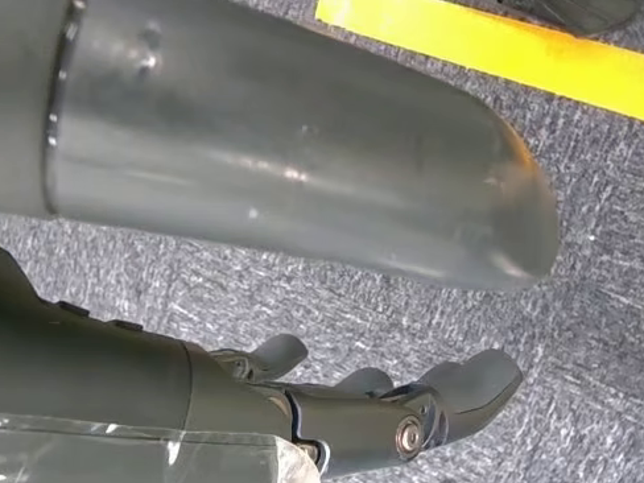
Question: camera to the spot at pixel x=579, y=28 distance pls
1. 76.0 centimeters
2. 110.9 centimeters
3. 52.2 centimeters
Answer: 3

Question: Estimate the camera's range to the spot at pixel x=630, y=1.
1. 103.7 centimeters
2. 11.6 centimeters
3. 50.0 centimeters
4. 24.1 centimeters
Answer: 3

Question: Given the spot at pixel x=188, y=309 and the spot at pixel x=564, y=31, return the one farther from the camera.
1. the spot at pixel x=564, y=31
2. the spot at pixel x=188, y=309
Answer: 2

